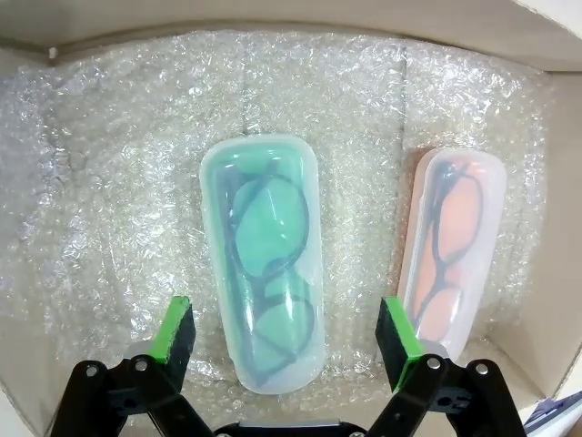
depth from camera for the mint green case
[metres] About 0.168 metres.
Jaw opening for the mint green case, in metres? About 0.063 metres.
